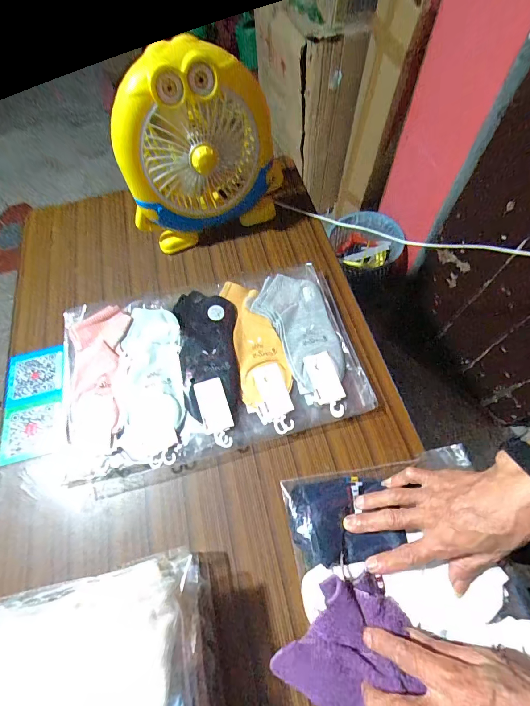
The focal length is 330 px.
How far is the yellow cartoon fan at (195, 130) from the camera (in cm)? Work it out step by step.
Edges: (183, 33), (244, 226)
Real size ≈ 32.9 cm
Size in pixels = √((244 - 183)² + (226 - 33)²) = 202 px
Distance from the camera = focal length · real size / size in pixels = 330 · 32.9 / 202 = 53.7 cm
